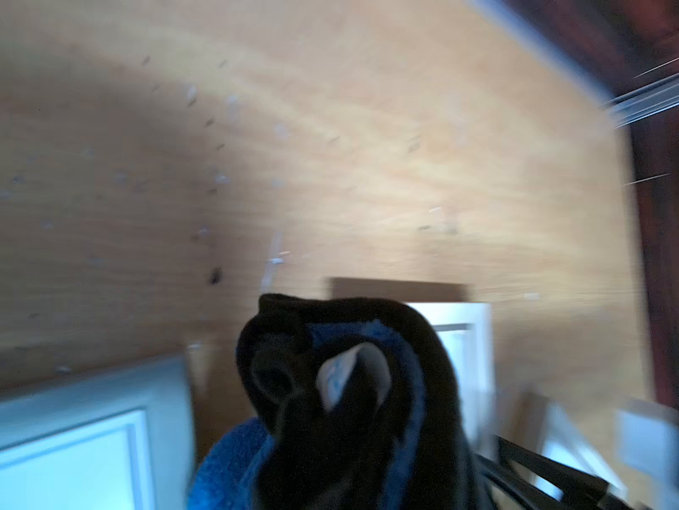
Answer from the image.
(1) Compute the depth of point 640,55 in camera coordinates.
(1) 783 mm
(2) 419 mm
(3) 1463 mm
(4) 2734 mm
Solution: 2
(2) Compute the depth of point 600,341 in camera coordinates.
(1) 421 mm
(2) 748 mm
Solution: 1
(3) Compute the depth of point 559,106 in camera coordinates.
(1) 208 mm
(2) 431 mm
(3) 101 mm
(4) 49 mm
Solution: 2
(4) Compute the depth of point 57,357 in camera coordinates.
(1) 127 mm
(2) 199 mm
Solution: 1
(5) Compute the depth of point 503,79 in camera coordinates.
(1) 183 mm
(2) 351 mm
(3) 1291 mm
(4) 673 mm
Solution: 2
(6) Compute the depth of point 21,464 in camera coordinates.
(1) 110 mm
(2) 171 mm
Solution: 1
